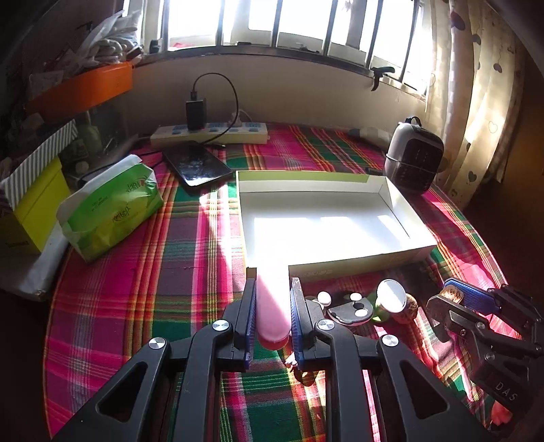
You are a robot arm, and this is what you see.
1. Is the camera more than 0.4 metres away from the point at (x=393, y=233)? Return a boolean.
False
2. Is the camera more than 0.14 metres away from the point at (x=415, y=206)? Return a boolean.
True
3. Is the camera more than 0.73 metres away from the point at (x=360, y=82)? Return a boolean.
False
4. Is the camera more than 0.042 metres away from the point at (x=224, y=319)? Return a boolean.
True
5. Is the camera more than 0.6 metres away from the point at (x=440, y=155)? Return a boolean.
False
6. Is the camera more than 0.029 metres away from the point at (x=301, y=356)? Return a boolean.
True
